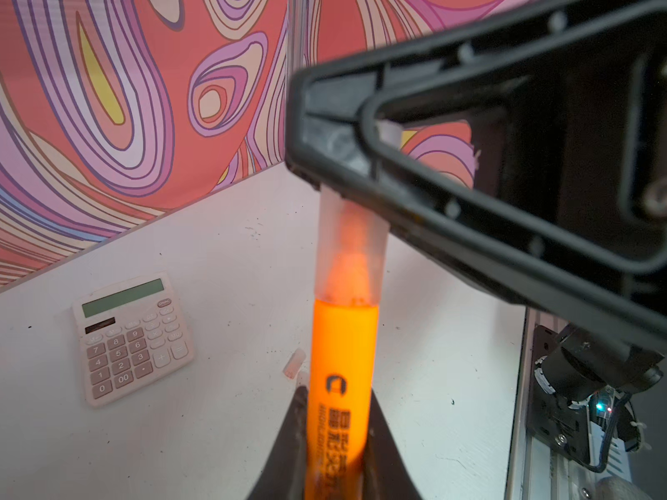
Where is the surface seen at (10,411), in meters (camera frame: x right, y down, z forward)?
(-0.367, 0.172, 0.314)

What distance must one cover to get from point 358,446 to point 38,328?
52.8cm

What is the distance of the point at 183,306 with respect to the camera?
442mm

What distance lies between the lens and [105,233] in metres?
0.54

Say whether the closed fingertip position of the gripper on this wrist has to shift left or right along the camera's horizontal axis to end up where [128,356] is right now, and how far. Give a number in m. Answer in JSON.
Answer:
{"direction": "left", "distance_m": 0.262}

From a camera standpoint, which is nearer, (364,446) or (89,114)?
(364,446)

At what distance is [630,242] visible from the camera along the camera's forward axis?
0.05 metres

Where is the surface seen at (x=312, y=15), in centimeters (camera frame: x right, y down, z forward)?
(-5.2, -54.4, 68.5)

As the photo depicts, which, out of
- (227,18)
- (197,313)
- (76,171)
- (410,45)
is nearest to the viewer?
(410,45)

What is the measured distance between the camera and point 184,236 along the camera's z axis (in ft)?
1.83

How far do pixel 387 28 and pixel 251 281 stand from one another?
0.58 meters

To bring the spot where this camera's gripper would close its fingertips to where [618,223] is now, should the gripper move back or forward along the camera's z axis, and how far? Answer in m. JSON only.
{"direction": "back", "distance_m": 0.040}

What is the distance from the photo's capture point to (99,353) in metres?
0.35

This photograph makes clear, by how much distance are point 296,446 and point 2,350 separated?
1.712ft

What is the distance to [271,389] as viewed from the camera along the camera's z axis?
372 mm

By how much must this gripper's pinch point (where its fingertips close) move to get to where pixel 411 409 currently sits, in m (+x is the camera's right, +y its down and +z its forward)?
(0.107, 0.150, 0.285)

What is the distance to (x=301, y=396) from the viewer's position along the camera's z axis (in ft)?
0.26

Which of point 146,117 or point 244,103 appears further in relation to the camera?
point 244,103

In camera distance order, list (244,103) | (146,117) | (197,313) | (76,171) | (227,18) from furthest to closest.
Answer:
(244,103), (227,18), (146,117), (76,171), (197,313)

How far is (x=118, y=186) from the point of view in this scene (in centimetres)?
53.2

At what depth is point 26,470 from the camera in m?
0.28

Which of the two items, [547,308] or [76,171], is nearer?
[547,308]

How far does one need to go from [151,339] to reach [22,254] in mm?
295

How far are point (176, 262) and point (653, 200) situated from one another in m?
0.57

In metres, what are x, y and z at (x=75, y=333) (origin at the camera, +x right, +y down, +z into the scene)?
(-0.361, 0.109, 0.387)

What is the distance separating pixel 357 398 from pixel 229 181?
77.4cm

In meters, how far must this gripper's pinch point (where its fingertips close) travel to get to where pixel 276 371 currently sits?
0.32
